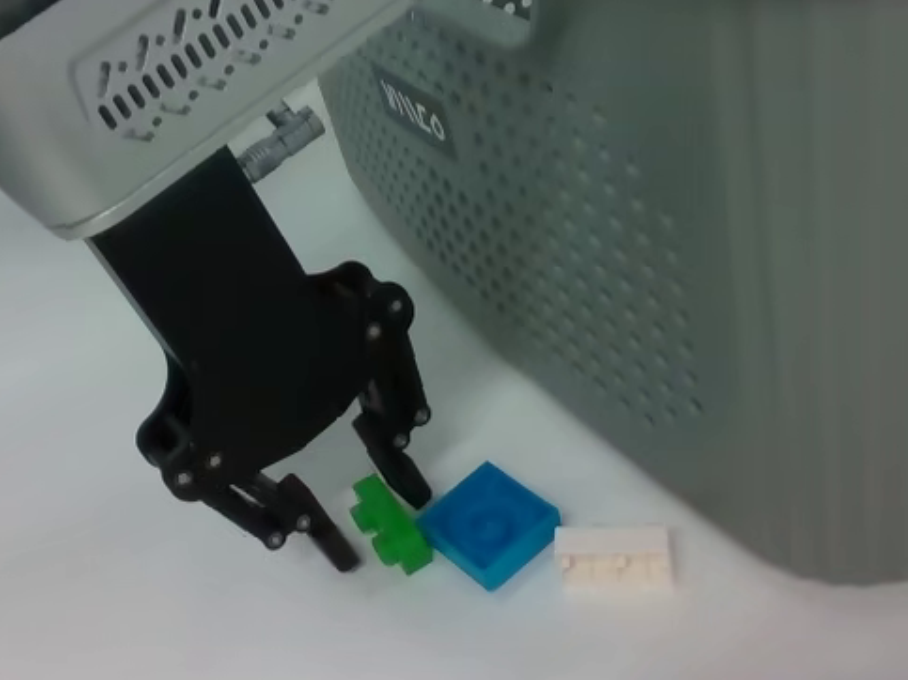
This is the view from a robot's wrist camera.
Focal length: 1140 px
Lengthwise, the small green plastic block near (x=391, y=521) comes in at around 4 centimeters.
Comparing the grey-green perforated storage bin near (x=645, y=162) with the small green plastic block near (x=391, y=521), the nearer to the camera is the grey-green perforated storage bin.
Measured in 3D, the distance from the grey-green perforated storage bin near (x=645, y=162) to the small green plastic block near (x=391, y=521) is 15 centimeters.
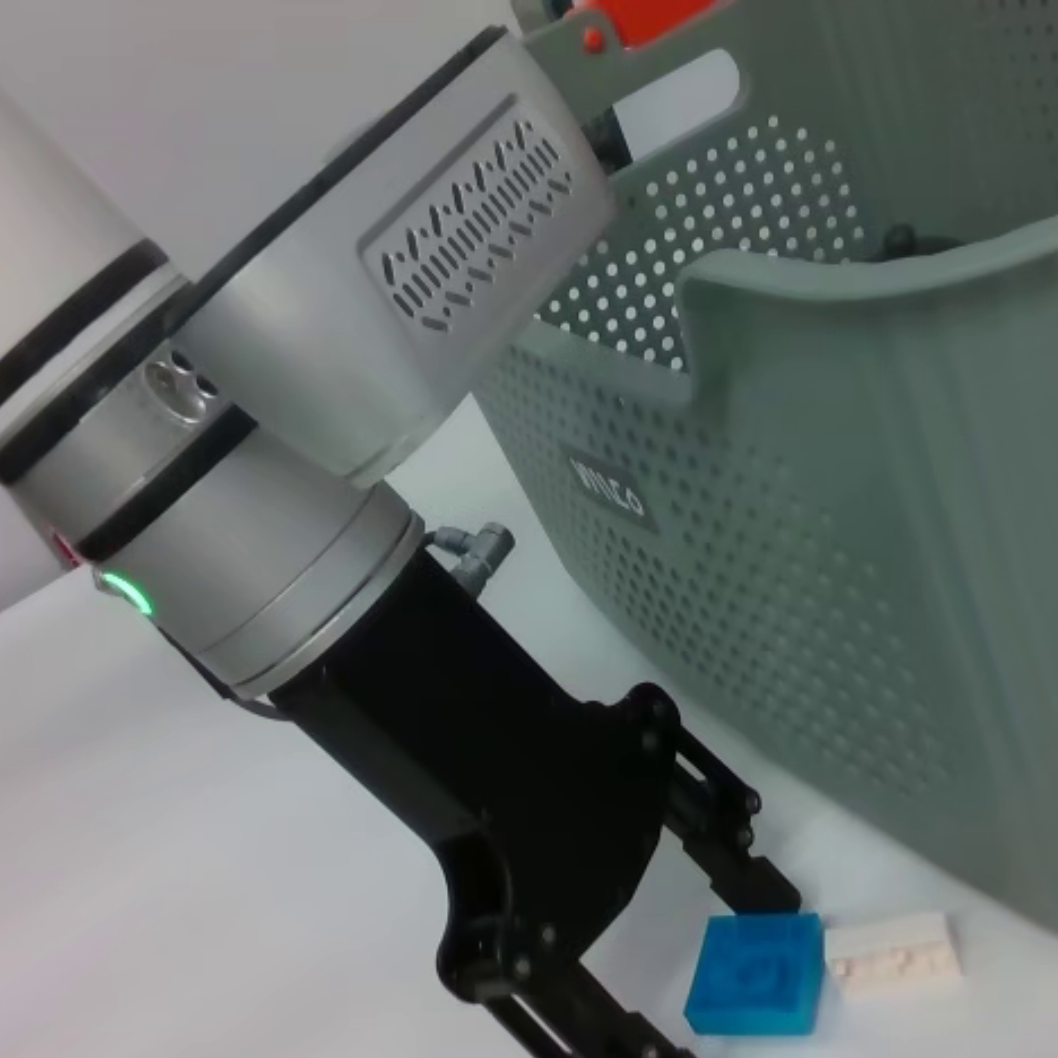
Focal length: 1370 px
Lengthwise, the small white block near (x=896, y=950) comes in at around 3 centimeters.
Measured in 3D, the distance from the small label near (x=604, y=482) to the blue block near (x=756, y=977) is 14 centimeters.
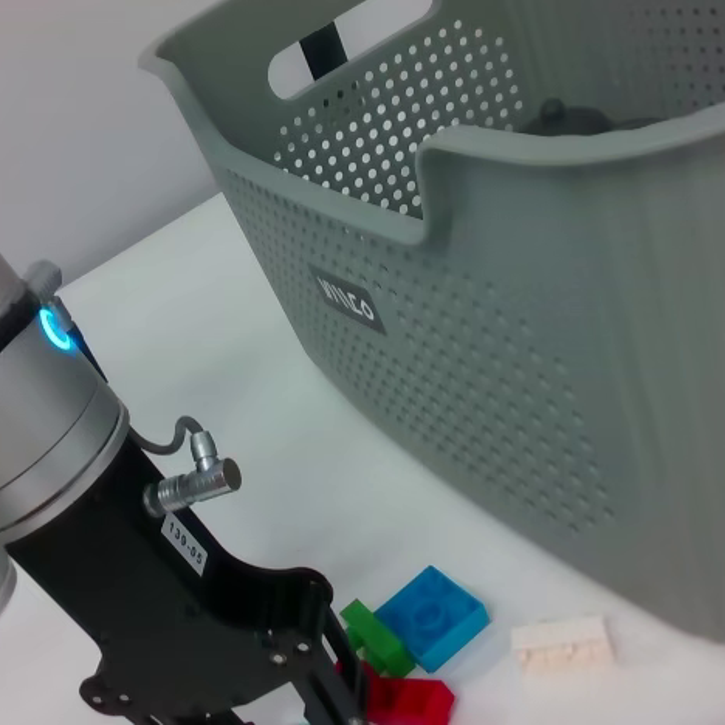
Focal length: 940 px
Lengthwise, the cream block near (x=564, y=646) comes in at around 3 centimeters.
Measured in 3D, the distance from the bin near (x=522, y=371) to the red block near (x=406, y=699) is 13 centimeters.
